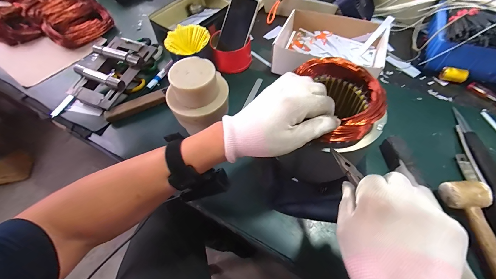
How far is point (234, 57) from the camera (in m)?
0.566
